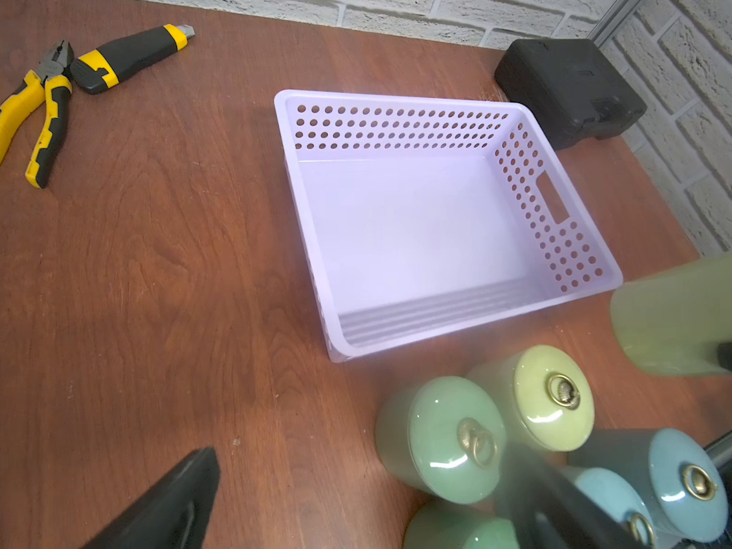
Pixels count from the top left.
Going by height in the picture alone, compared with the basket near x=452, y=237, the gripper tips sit lower.
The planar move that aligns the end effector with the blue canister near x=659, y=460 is 24.7 cm to the right and 15.2 cm down.
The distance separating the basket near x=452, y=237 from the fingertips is 33.6 cm.
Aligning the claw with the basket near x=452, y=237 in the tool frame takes 11.5 cm to the right and 4.4 cm down.
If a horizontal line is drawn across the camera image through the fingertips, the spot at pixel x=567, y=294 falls above it.
